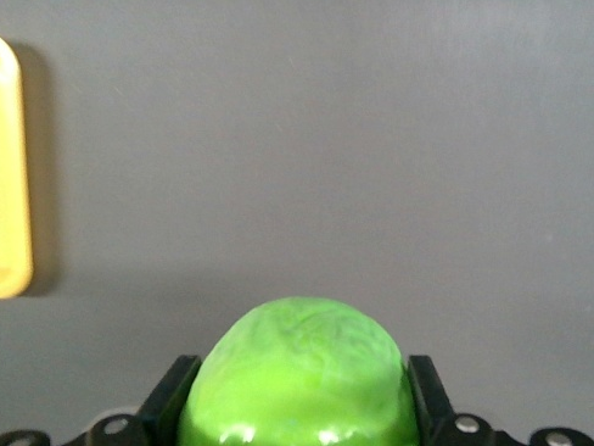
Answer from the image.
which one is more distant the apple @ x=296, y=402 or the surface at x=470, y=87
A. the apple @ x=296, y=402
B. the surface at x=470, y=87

B. the surface at x=470, y=87

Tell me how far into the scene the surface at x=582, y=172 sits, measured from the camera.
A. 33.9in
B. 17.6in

B. 17.6in

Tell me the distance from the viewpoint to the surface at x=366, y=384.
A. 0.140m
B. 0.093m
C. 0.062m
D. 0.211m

A. 0.140m

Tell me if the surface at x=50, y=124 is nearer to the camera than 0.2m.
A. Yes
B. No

B. No

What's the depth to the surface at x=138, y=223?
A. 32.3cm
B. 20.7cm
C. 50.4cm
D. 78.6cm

C. 50.4cm

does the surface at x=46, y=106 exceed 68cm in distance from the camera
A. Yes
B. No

B. No

